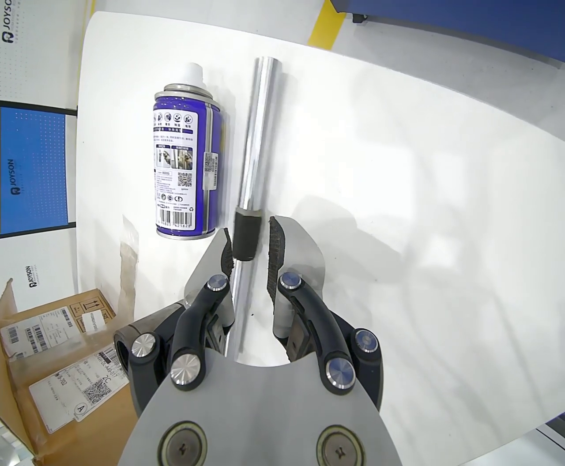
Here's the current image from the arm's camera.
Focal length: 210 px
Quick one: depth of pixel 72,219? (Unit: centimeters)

256.9 cm.

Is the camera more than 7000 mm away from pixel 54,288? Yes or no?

No.

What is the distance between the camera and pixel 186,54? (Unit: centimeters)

16.9 cm.

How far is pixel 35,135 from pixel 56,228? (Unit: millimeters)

1106 mm.

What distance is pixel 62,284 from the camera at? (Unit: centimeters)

285.0 cm.

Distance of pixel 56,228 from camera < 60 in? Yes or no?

No.

